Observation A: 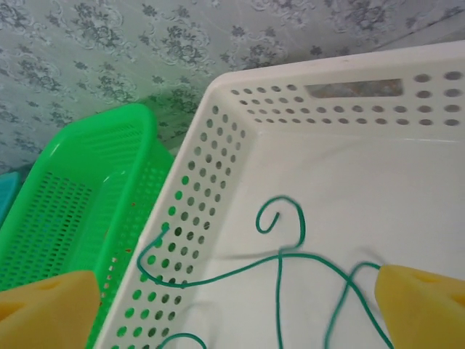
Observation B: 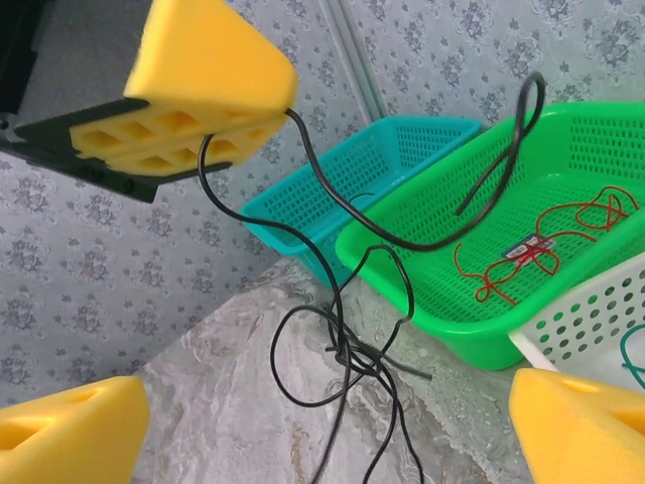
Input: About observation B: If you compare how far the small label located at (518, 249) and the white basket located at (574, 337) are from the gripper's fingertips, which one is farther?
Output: the small label
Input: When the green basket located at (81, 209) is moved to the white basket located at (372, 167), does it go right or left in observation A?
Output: right
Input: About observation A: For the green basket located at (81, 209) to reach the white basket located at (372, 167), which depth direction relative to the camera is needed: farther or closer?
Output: closer
